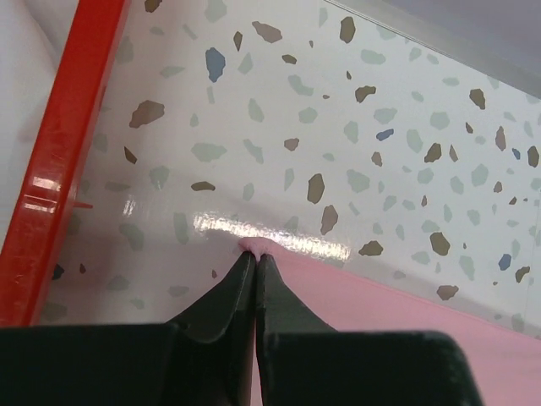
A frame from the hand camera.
Of the spot at 477,257 and the spot at 231,244, which is a longer way from the camera? Answer in a sentence. Answer: In terms of distance to the camera, between the spot at 477,257 and the spot at 231,244 the larger belongs to the spot at 477,257.
Could you estimate how far the spot at 358,218 is from the camera? Answer in a sentence. Answer: The picture puts the spot at 358,218 at a depth of 23.3 cm.
Give me the depth of the spot at 133,161. Answer in a sentence. Answer: The spot at 133,161 sits 19.0 cm from the camera.
What is the distance between the camera and the spot at 497,293? Answer in a sentence. Answer: The spot at 497,293 appears at a camera distance of 27.0 cm.
How far back from the lens is the spot at 244,315? Answer in a sentence. Answer: The camera is separated from the spot at 244,315 by 8.2 cm.
Give me the depth of the spot at 309,152. Answer in a sentence. Answer: The spot at 309,152 sits 22.4 cm from the camera.
Roughly how far is the spot at 244,315 from the spot at 231,244 in the actual scene? Answer in a sentence. Answer: The vector from the spot at 244,315 to the spot at 231,244 has a length of 12.5 cm.
